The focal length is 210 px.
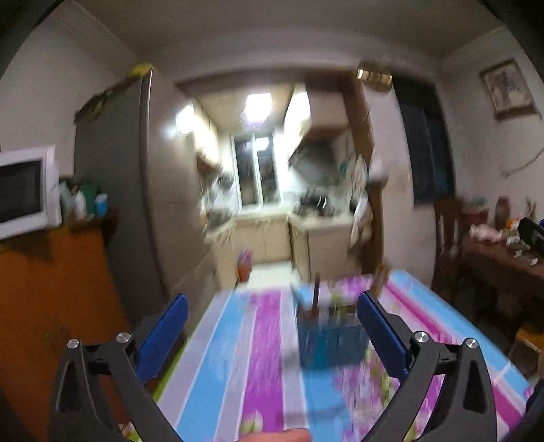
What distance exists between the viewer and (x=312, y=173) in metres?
2.680

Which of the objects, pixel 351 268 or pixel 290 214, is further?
pixel 290 214

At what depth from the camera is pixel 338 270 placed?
183.7 centimetres

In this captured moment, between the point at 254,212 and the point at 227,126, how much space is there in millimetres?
1522

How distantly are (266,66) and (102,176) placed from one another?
137.4 cm

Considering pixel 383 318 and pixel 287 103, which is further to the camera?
pixel 287 103

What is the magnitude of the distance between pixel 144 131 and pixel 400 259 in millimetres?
1959

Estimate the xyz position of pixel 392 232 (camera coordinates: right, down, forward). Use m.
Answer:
(0.976, 0.009, 1.492)

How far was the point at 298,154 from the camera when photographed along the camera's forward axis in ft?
8.647

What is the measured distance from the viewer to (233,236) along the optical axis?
2.795 metres

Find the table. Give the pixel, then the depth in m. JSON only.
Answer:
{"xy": [238, 340], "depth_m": 0.501}

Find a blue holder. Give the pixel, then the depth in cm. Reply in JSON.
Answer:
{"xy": [332, 337], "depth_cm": 33.9}

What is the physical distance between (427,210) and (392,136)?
0.731 m

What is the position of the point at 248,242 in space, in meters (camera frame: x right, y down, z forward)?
(-0.351, 0.174, 3.203)

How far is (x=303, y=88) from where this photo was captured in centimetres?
163.4

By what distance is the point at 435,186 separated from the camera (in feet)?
5.120

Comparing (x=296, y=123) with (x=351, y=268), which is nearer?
(x=351, y=268)

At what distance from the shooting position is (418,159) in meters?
1.487

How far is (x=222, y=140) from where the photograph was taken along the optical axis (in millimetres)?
3396
